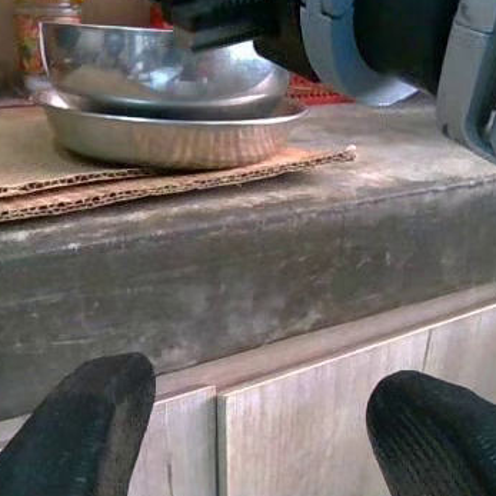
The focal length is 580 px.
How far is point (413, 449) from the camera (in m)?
0.085
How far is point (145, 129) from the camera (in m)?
0.289
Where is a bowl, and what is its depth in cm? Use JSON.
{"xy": [125, 72], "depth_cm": 28.9}
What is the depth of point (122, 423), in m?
0.082
